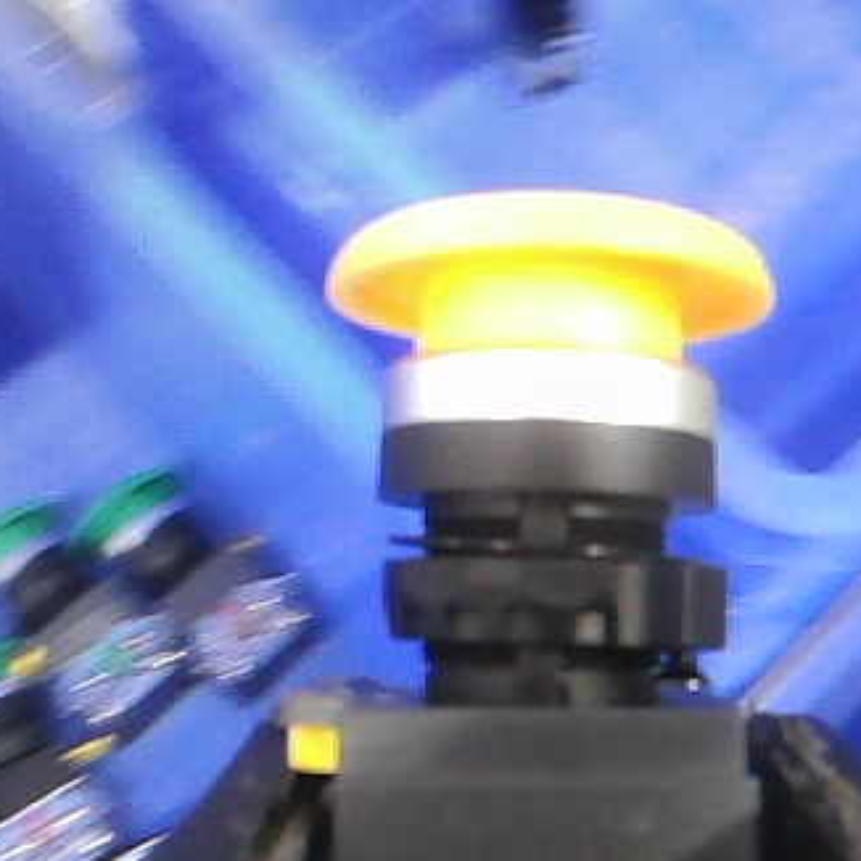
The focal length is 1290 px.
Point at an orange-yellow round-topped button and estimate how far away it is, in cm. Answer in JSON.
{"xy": [484, 268], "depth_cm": 9.2}
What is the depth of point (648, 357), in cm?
9.4
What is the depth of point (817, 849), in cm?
8.6
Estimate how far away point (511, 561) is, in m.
0.09
